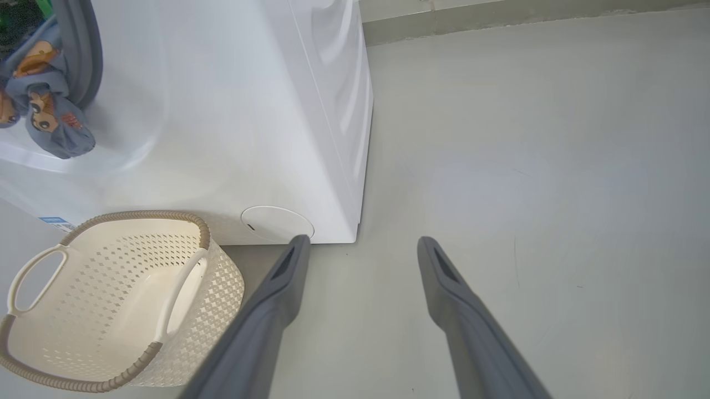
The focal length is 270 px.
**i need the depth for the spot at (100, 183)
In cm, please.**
approx. 34.9 cm

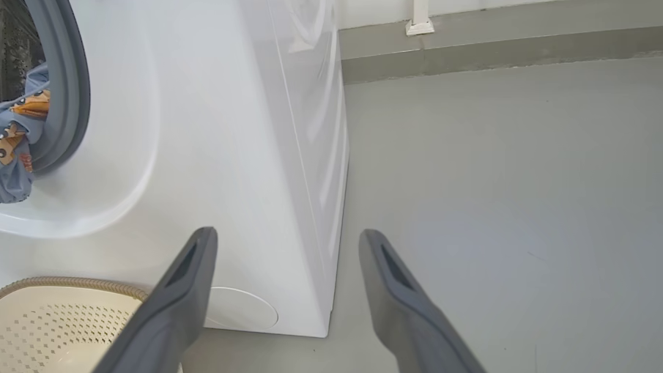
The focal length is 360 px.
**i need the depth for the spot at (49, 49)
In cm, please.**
approx. 22.7 cm

